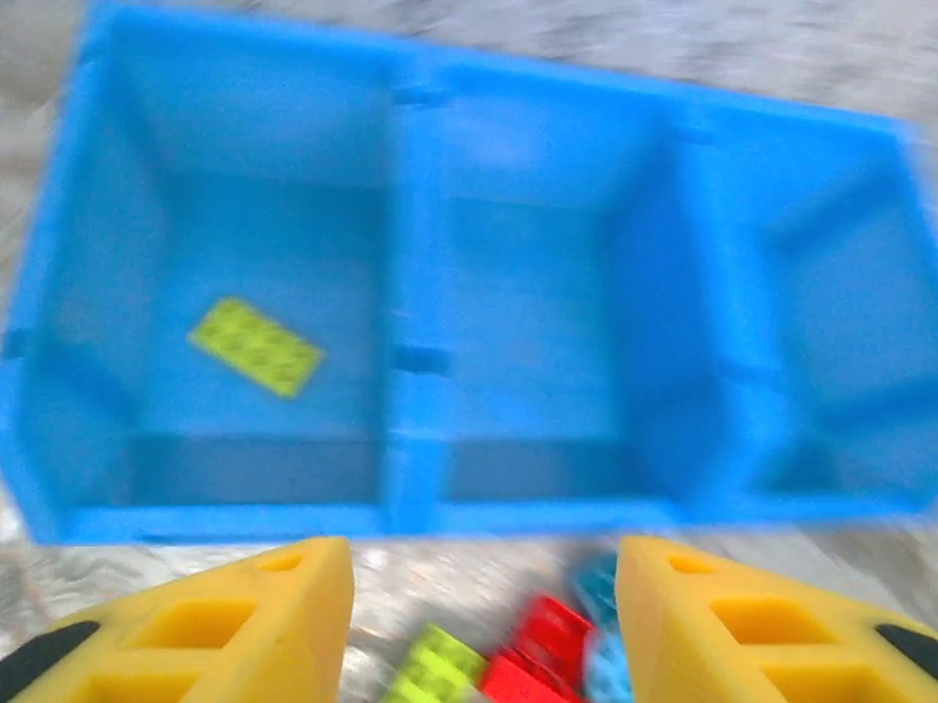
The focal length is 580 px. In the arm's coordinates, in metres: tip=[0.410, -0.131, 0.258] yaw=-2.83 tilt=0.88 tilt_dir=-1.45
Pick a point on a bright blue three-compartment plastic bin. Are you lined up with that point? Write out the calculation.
Bright blue three-compartment plastic bin: pixel (415, 440)
Where the gripper would land if it went straight down: (383, 592)
Error right in the picture ≈ 0.001 m
Error up in the picture ≈ 0.053 m
Picture right, in the arm's axes = (cos(yaw), sin(yaw)) = (cos(-2.83), sin(-2.83)) = (-0.952, -0.307)
Picture up, in the arm's axes = (-sin(yaw), cos(yaw)) = (0.307, -0.952)
Move = error right × picture right + error up × picture up = 0.001 × (-0.952, -0.307) + 0.053 × (0.307, -0.952) = (0.015, -0.051) m
Goal = tip + move = (0.410, -0.131) + (0.015, -0.051) = (0.425, -0.182) m
Distance to move = √(0.015² + (-0.051)²) = 0.053 m
Lined up (within 0.02 m)? 0.053 ≥ 0.02, so no
